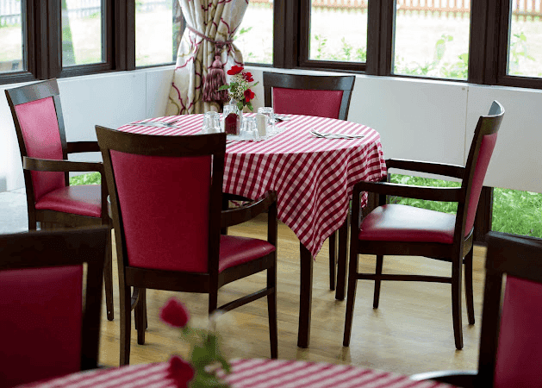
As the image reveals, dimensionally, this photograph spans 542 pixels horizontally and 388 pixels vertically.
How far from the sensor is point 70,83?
459 centimetres

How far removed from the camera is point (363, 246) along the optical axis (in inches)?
131

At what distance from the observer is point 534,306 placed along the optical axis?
1.61 meters

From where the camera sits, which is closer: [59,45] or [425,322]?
[425,322]

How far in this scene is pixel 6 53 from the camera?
14.6 feet

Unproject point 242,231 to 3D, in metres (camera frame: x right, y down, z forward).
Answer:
(-0.18, 0.23, 5.07)

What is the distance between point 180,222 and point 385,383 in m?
1.38

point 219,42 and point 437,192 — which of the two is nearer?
point 437,192

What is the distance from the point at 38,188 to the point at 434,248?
174 centimetres

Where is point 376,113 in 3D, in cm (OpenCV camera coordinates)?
(64, -49, 492)

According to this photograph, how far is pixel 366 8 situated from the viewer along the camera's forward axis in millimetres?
5090

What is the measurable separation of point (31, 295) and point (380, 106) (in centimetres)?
353

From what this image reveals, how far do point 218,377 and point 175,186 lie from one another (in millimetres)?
1655

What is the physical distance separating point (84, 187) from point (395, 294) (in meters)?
1.61

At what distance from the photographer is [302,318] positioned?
337cm

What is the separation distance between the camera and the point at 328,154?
3.31 m

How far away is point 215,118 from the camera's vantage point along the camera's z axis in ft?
11.8

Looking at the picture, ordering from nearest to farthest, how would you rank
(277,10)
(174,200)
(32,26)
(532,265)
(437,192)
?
(532,265)
(174,200)
(437,192)
(32,26)
(277,10)

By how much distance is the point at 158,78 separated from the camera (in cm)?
526

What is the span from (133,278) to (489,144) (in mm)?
1481

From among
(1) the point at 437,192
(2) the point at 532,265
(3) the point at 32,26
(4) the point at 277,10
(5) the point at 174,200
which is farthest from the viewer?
(4) the point at 277,10

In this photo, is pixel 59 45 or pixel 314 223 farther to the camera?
pixel 59 45

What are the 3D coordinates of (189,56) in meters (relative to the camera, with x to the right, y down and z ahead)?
(-0.53, -0.90, 5.29)
